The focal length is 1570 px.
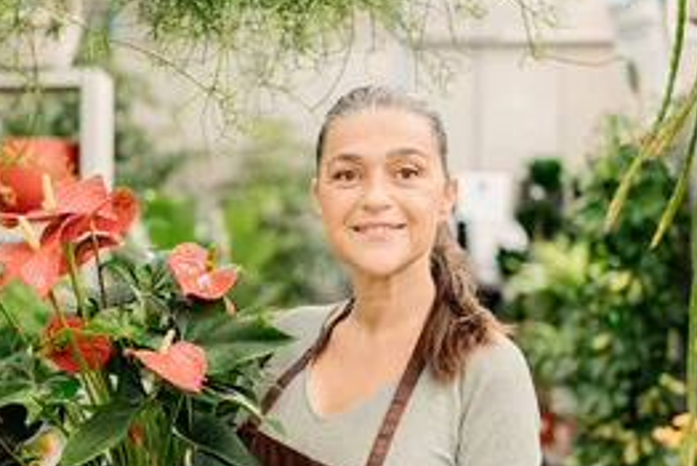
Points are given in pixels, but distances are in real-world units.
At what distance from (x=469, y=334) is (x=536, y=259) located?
8321 millimetres

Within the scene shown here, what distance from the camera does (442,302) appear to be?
1.67 meters

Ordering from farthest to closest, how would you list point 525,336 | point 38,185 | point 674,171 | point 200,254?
point 525,336
point 674,171
point 38,185
point 200,254

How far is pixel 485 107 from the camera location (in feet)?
37.6

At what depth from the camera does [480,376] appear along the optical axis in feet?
5.23

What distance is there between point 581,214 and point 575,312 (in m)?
0.32

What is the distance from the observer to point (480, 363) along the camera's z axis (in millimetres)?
1606

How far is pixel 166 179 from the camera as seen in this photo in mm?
10161

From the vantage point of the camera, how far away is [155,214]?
7049 millimetres

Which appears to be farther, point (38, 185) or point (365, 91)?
point (38, 185)

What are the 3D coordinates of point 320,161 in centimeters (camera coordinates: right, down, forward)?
(-3, -7, 164)

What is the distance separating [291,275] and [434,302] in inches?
328

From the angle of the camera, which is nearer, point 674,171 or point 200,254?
point 200,254

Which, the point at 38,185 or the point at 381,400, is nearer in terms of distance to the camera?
the point at 381,400

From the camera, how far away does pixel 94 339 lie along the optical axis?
1.47 m

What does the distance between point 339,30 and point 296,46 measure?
5 cm

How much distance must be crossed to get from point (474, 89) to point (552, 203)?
1.43 meters

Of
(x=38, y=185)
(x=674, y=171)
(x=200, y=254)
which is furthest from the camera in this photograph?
(x=674, y=171)

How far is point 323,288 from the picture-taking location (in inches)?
402

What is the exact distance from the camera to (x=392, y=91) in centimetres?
165

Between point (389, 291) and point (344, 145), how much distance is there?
167 mm

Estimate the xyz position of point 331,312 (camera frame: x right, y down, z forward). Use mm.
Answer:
(-19, 90, 1764)

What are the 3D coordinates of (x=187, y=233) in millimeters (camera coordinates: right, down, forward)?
(-756, 0, 7391)
